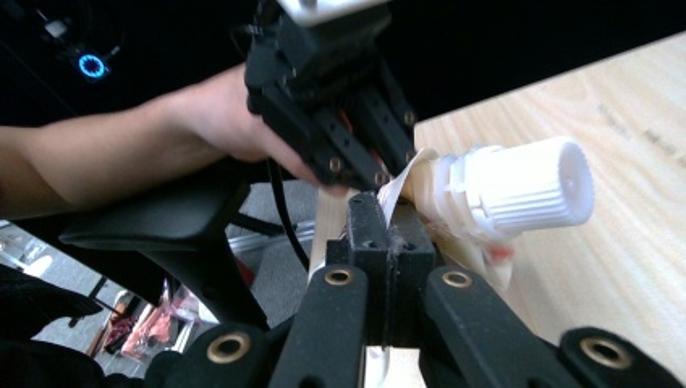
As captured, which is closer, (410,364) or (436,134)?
(410,364)

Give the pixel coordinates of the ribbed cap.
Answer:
(516, 188)

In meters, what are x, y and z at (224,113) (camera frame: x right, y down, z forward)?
(-0.078, -0.053, 0.232)

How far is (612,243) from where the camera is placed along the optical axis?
202mm

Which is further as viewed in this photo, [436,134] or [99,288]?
[99,288]

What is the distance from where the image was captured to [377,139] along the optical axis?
0.187m

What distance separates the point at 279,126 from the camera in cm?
17.7

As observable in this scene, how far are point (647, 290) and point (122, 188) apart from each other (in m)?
0.387

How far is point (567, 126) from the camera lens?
28.2cm

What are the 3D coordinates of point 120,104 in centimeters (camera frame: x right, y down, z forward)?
(-68.2, -27.6, 107.3)

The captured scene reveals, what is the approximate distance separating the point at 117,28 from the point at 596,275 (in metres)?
1.179

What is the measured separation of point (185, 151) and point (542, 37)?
79.0 cm

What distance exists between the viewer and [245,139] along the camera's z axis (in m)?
0.232

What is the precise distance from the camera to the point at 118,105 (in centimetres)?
107.4

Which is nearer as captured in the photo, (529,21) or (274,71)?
(274,71)

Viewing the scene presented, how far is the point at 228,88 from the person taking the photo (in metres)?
0.226

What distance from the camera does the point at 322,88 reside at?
174 millimetres

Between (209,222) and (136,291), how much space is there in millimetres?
1119
